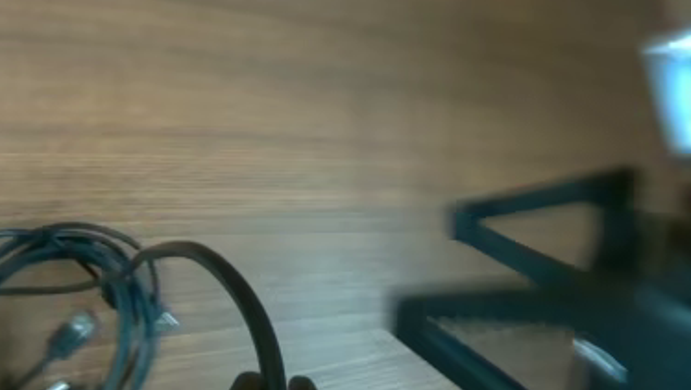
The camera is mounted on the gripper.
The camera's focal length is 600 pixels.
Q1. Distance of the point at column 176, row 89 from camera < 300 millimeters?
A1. Nope

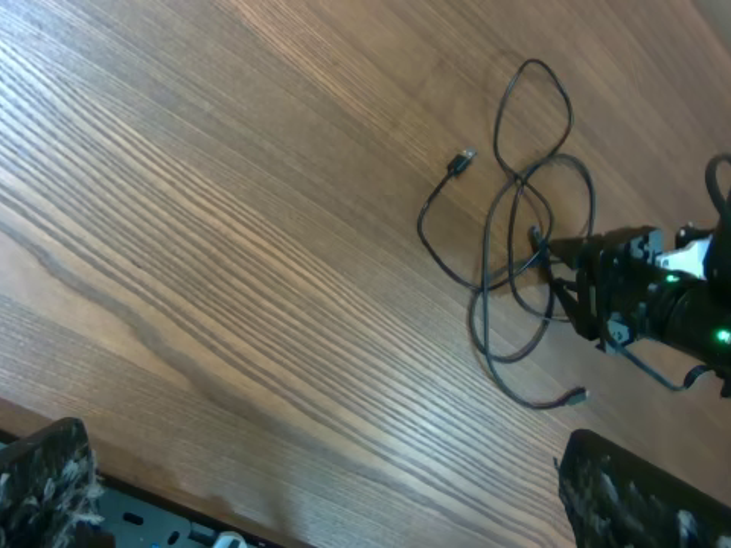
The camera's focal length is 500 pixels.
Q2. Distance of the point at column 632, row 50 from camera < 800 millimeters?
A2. Yep

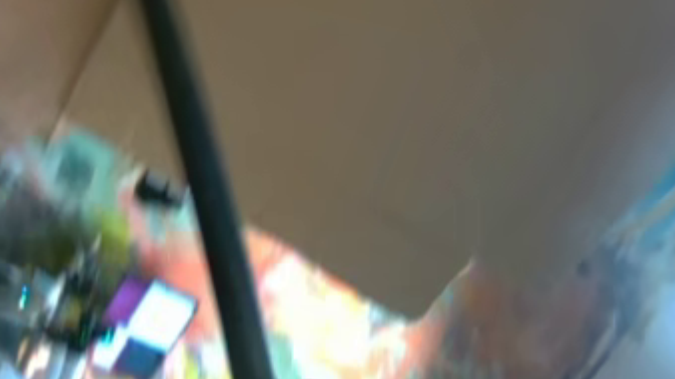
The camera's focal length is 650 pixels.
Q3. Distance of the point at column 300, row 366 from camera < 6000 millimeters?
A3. Yep

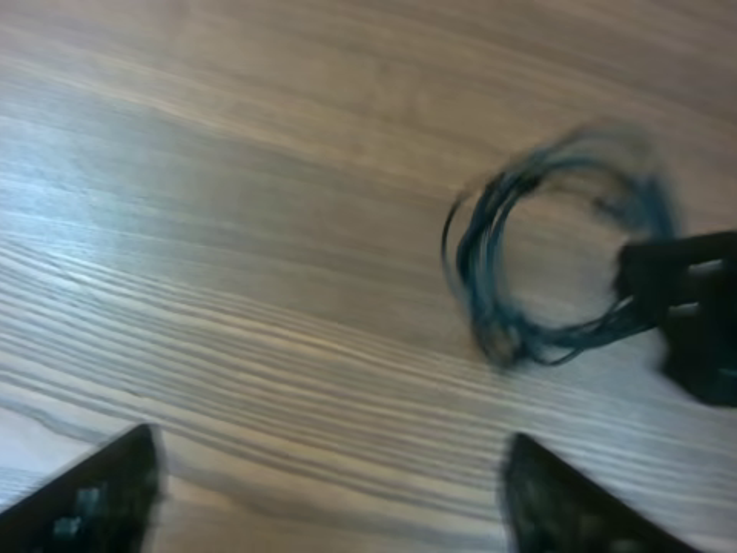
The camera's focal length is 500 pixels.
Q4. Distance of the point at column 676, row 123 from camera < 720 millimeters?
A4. Yep

